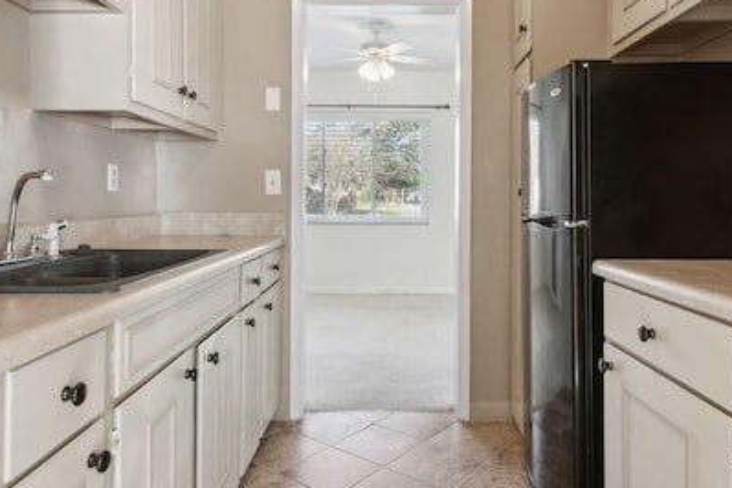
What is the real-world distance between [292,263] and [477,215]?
0.95 m

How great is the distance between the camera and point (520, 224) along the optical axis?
2.48m

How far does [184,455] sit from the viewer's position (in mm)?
1397

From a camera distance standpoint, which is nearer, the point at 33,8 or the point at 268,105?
the point at 33,8

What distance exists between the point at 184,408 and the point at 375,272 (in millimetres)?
4731

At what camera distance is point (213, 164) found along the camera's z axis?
8.56 feet

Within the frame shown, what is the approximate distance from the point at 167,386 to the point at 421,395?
1956 mm

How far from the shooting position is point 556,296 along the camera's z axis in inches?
67.5

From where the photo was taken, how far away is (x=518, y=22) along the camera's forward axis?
2.43 meters

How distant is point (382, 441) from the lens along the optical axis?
2.44m

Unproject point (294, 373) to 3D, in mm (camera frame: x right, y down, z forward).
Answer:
(-344, 625, 2664)

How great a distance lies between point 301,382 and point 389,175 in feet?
12.2

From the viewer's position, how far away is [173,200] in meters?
2.63

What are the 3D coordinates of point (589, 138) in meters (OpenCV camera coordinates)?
(0.67, -0.32, 1.53)

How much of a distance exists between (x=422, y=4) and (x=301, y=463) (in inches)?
85.3

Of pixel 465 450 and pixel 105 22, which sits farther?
pixel 465 450

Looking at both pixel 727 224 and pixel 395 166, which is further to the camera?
pixel 395 166

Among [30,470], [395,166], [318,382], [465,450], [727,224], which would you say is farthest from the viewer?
[395,166]

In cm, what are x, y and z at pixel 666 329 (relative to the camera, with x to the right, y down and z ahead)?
(67, 19, 116)

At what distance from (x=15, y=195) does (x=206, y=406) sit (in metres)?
0.77

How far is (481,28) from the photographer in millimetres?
2523

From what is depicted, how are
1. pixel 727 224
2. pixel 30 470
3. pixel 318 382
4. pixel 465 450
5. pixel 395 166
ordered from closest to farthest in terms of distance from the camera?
pixel 30 470 < pixel 727 224 < pixel 465 450 < pixel 318 382 < pixel 395 166

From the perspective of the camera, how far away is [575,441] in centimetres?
163
